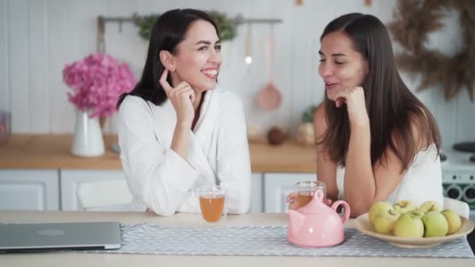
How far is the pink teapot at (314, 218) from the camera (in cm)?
268.6
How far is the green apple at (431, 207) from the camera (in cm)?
270.8
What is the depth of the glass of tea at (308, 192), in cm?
289.7
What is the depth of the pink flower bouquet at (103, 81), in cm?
419.3
